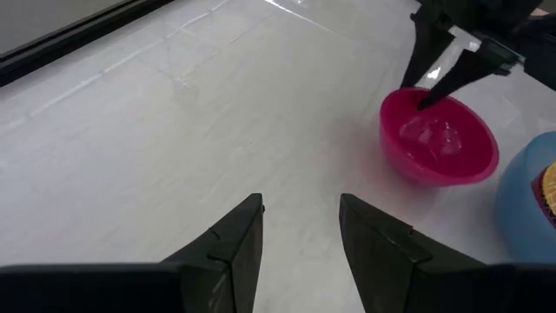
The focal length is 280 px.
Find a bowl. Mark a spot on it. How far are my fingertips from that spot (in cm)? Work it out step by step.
Where the fingertips would meet: pixel (306, 208), depth ≈ 11.0 cm
Bowl: pixel (439, 146), depth ≈ 30.1 cm
Ahead = object depth − fingertip depth = 30.1 − 11.0 = 19.1 cm
Right of the fingertips ≈ 16.1 cm
Down from the fingertips ≈ -3.3 cm
Straight-line distance = √(ahead² + right² + down²) = √(19.1² + 16.1² + (-3.3)²) = 25.2 cm
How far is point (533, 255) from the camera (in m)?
0.23
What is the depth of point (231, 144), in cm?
29.2
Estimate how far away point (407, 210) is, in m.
0.28
